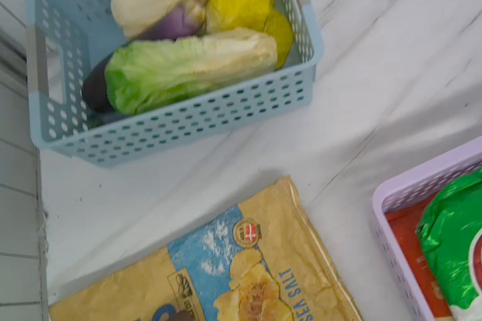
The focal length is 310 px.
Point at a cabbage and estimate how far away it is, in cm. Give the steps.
Location: (157, 73)
Edges: (106, 87), (269, 35)
Size in the image = √((269 - 106)² + (87 - 35)²) = 171 px
Real size ≈ 17.6 cm
Distance from the camera = focal length · real size / size in the image = 310 · 17.6 / 171 = 31.9 cm
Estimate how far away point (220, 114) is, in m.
0.335
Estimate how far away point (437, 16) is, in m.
0.392
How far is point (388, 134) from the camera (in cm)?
35.9
